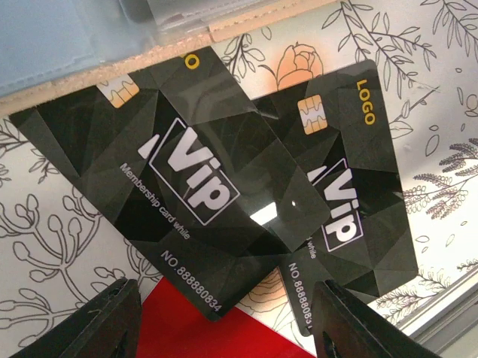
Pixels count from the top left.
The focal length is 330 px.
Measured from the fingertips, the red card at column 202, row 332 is 0.019 m away.
